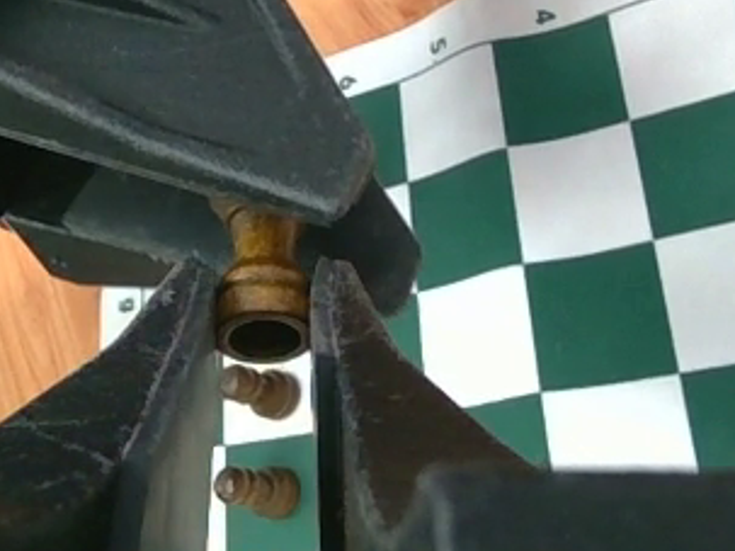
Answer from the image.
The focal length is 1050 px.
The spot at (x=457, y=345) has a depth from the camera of 31.3 cm.
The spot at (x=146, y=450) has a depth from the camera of 8.2 cm.
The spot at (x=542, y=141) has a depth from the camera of 31.6 cm.
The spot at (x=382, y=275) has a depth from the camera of 16.4 cm.
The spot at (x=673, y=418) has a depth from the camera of 27.8 cm.
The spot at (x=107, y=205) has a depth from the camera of 17.8 cm.
